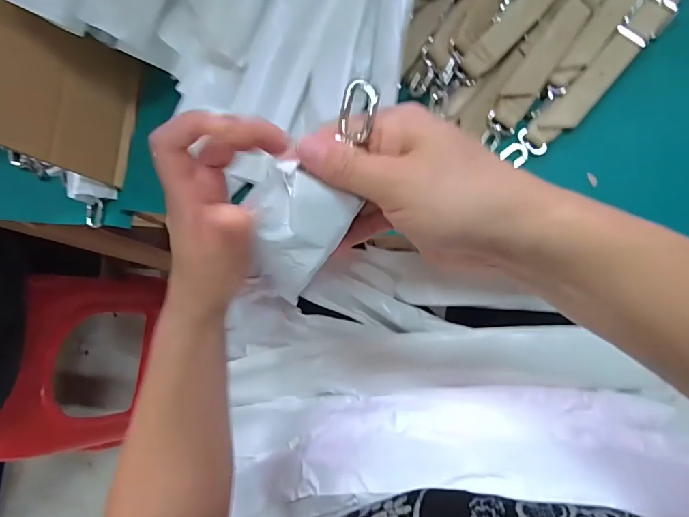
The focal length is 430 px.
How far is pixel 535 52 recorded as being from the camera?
1.237 feet

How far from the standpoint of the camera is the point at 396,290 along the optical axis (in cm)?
50.2

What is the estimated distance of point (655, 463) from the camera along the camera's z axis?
1.131 ft

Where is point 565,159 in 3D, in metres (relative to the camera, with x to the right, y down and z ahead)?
(0.192, -0.086, 0.374)

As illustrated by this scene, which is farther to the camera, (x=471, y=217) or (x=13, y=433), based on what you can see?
(x=13, y=433)

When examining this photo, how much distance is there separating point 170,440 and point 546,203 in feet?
0.91

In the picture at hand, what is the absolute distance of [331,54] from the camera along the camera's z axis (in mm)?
366

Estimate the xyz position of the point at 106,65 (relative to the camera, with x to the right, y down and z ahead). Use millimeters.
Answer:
(-233, -188, 409)

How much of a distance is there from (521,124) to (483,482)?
0.965ft

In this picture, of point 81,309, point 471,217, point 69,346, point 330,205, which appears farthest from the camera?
point 69,346

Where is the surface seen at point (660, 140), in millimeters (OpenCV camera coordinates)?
(271, -103, 370)

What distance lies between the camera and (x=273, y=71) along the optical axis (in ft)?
1.22

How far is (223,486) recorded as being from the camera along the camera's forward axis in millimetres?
334

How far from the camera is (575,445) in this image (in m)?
0.34

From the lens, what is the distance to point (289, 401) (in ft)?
1.55

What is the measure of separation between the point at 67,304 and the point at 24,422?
0.20 m

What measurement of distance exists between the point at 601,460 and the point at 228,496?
0.28 meters

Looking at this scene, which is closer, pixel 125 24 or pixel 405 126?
pixel 405 126

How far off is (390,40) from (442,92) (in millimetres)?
68

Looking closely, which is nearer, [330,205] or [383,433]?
[330,205]

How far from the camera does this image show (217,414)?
0.32 meters

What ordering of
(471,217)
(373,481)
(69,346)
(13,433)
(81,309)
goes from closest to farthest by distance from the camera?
1. (471,217)
2. (373,481)
3. (13,433)
4. (81,309)
5. (69,346)

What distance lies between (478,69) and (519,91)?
4.1 cm
